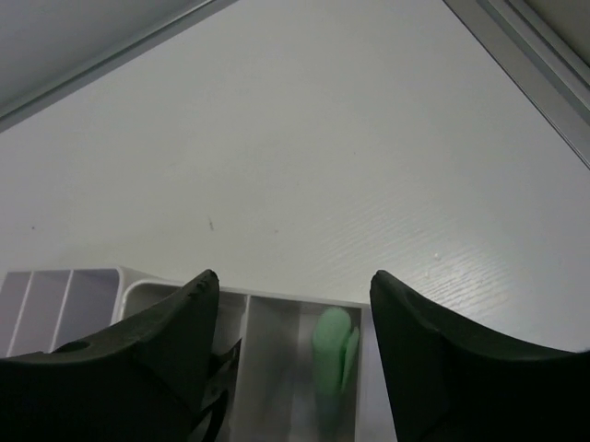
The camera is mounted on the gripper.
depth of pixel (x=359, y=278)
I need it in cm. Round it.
I'd estimate 27cm.
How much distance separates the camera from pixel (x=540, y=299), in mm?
Roughly 239mm from the viewpoint.
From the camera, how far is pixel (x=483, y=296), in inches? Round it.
About 10in.
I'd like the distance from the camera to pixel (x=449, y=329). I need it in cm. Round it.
9cm or so.
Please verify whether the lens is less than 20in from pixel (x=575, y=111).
Yes.
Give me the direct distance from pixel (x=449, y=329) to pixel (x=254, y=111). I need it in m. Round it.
0.28m or so.
